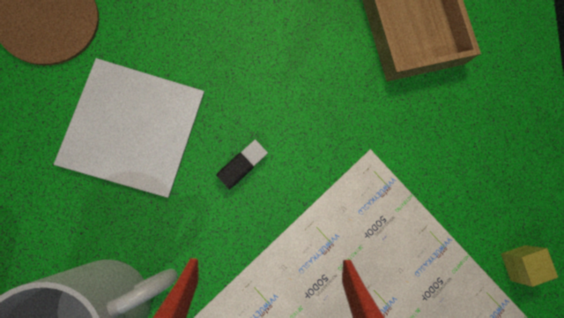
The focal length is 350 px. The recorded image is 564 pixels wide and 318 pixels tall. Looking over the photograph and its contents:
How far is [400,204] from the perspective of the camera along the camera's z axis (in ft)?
1.044

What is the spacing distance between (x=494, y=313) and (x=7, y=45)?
485mm

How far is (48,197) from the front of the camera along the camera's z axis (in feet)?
0.959

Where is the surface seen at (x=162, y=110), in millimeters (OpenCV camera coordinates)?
(-104, -42, 306)

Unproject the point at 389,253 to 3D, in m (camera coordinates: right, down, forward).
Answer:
(0.095, 0.083, 0.311)

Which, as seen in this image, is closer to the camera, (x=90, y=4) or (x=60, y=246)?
(x=60, y=246)

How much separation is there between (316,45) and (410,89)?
98mm

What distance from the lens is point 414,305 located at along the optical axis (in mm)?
306

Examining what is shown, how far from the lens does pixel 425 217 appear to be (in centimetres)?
31.8

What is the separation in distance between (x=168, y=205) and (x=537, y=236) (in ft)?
1.099

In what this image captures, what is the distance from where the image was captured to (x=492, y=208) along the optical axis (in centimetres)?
32.6

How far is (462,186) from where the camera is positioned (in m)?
0.326

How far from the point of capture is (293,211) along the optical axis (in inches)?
12.16

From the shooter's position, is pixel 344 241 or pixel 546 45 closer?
pixel 344 241

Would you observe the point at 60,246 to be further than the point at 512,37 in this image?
No

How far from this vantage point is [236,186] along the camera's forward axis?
307 mm

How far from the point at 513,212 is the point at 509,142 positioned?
0.216 feet
